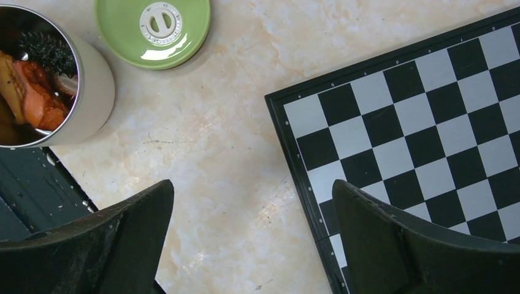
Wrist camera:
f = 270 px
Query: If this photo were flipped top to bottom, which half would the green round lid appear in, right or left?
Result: Left.
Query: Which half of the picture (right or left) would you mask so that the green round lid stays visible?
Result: Right.
